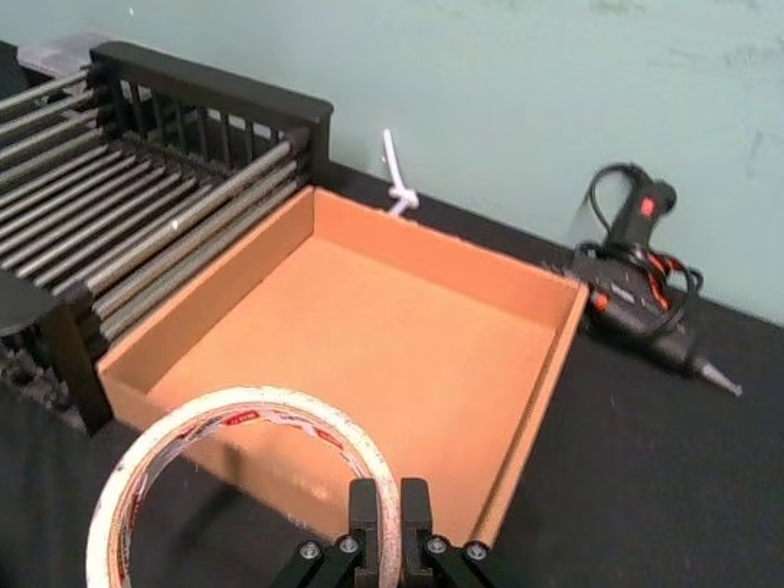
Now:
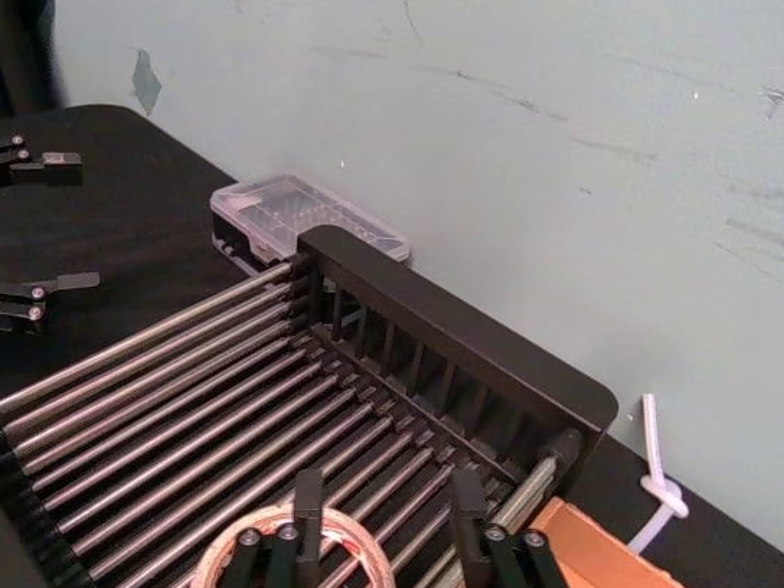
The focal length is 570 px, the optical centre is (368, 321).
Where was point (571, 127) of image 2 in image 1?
out of view
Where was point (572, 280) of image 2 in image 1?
[315, 54]
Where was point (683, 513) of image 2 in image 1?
[415, 204]
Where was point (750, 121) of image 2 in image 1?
out of view
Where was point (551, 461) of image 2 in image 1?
[285, 144]
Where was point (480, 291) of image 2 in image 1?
hidden
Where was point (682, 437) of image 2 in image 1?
[413, 157]
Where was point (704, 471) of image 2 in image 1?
[434, 179]
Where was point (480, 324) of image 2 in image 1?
[237, 80]
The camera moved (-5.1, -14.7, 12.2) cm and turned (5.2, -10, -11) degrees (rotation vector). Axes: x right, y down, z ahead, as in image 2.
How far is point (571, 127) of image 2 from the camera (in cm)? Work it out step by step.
Match in image 1: out of view, so can't triangulate
Estimated depth: about 32.1 cm
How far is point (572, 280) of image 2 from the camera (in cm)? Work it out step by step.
Match in image 1: (315, 54)
Lens distortion: small
Corrected for the turn = (315, 54) rotated by (-5.2, 10, 11) degrees = (460, 117)
Parallax in y = 117 - 280 = -163 px
Pixels from centre = 117 - 321 = -204 px
Depth = (focal length * move down - pixels from centre * move ahead) / parallax = (570 * (-14.7) - (-204) * 12.2) / (-163) = (-8379 - (-2488.8)) / (-163) = -5890.2 / (-163) = 36.1 cm
